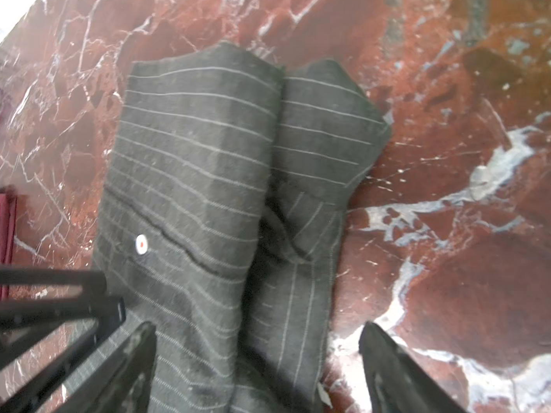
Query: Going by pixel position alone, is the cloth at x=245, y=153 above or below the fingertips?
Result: Above
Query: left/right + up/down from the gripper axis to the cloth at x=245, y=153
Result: Left: 0.003 m / up: 0.041 m
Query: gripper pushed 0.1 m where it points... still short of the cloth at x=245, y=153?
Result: Nope
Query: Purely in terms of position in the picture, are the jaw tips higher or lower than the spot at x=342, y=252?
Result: Lower
